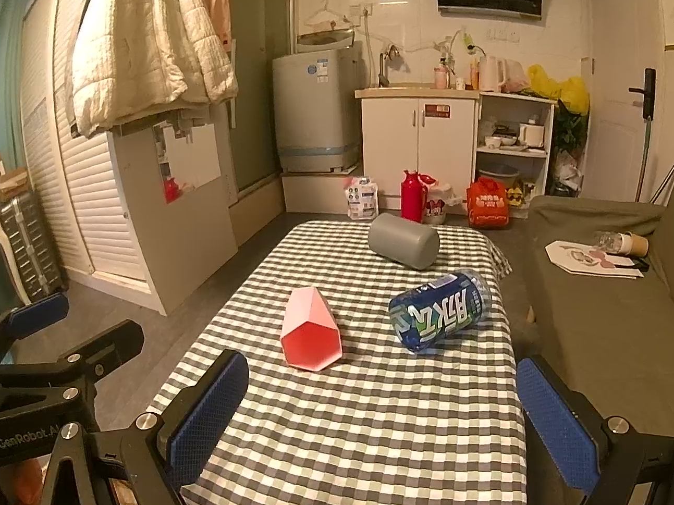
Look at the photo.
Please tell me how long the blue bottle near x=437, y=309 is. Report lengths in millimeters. 121 millimeters.
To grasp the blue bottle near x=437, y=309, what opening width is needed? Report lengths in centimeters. 6.3 centimeters.
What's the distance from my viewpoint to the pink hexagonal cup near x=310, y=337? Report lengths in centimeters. 32.1 centimeters.
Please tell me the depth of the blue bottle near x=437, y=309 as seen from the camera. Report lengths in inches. 13.4 inches.
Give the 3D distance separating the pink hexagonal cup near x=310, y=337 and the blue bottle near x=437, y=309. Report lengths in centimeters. 13.8 centimeters.
